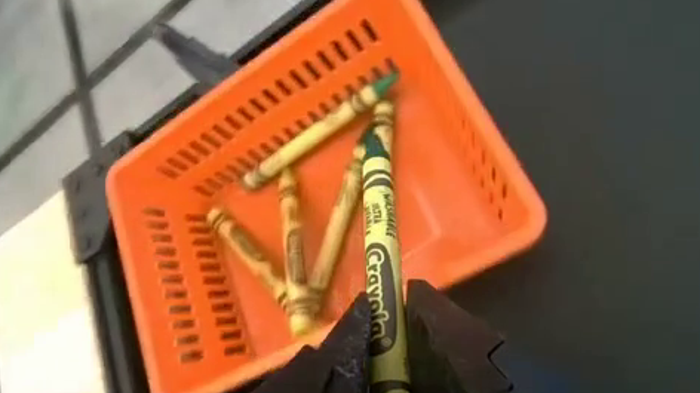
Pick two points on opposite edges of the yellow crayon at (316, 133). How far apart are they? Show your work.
Real size ≈ 8.8 cm
Endpoints: (245, 185), (396, 75)
Apparent size = √((396 − 245)² + (185 − 75)²) = 187 px
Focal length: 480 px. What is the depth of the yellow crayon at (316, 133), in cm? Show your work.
Distance = focal length × real size / apparent size = 480 × 8.8 / 187 = 22.6 cm
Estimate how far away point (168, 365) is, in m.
0.183
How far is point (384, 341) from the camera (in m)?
0.099
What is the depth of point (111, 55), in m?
1.684
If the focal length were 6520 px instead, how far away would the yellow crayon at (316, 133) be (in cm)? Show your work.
Distance = focal length × real size / apparent size = 6520 × 8.8 / 187 = 306.8 cm
